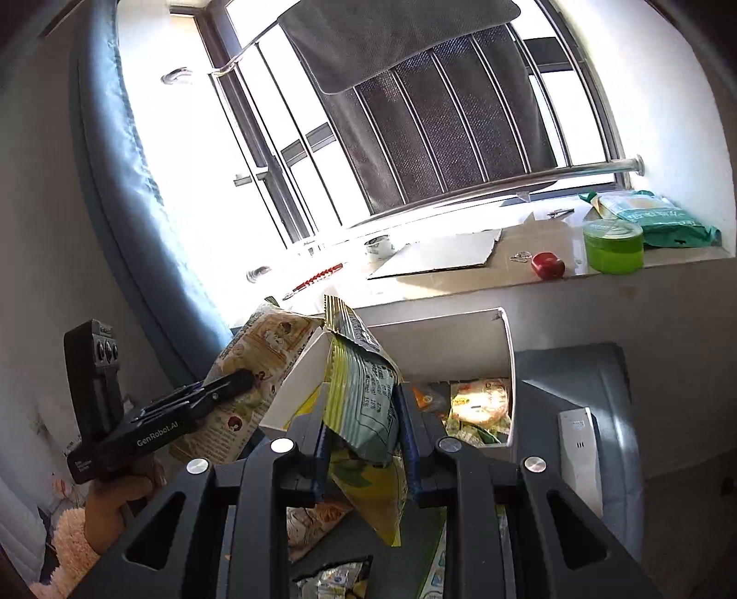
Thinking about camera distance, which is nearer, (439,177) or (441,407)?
(441,407)

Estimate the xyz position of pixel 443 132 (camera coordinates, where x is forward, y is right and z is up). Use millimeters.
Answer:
(631, 218, 504)

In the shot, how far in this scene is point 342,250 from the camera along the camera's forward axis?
3.260 ft

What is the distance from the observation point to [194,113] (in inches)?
26.09

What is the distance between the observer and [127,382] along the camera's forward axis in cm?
73.8

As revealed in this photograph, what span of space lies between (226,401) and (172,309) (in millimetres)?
509

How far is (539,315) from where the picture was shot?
36.1cm

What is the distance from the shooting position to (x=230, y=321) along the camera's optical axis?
0.760m

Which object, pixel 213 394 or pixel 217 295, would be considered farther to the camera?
pixel 217 295

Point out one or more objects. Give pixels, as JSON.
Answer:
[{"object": "yellow chip bag", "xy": [364, 401]}]

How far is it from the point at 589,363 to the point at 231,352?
0.456 meters

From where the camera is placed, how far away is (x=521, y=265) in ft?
1.303

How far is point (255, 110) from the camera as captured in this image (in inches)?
32.19

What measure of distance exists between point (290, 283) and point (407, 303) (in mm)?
539

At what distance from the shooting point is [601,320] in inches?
12.20

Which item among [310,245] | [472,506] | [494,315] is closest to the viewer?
[472,506]

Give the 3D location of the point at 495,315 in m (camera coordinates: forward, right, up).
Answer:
(0.329, 0.166, 0.003)

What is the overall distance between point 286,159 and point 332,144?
0.225m
